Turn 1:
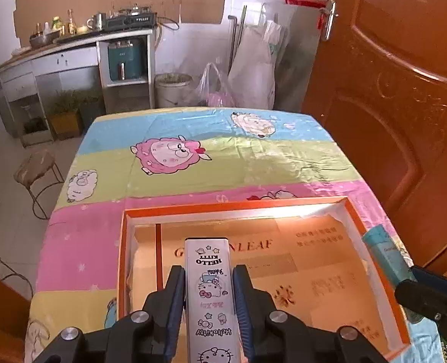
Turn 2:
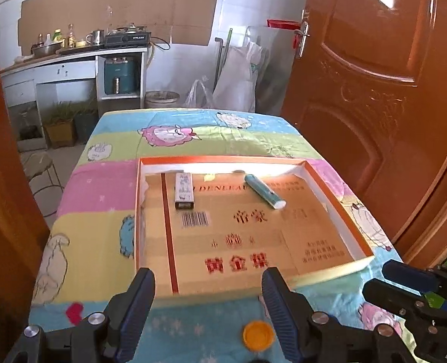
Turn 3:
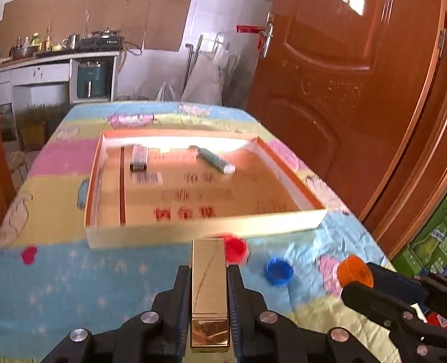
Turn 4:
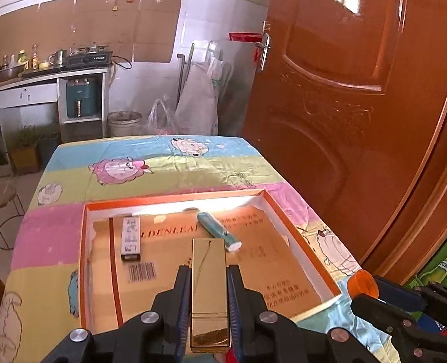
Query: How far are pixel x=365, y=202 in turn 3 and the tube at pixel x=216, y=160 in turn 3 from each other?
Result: ~50.1 cm
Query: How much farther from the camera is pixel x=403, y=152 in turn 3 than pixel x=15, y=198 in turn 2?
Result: 33.8 cm
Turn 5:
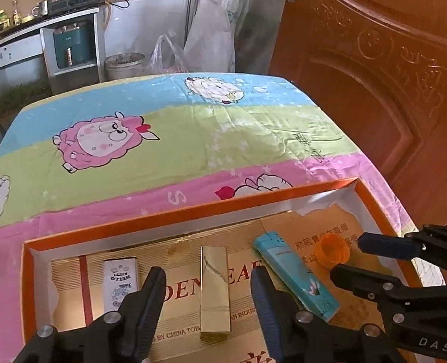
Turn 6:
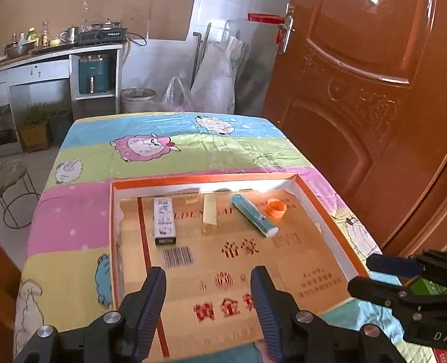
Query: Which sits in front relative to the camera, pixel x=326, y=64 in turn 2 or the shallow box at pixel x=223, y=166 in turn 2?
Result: The shallow box at pixel x=223, y=166 in turn 2
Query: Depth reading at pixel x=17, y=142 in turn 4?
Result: ~129.5 cm
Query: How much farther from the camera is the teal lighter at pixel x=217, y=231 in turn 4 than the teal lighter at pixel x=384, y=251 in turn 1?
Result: 19.2 cm
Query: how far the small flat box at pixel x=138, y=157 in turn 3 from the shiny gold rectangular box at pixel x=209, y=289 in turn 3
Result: ~27.3 cm
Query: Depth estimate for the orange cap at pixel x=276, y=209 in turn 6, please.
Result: ~35.4 cm
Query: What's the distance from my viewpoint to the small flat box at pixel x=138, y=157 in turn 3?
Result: ~33.2 cm
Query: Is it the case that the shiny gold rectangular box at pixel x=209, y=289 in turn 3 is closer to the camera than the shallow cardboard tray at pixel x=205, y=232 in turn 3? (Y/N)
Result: Y
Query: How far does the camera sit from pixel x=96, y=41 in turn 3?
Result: ~119.9 cm
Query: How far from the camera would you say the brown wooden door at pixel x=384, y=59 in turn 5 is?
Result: ~42.8 cm
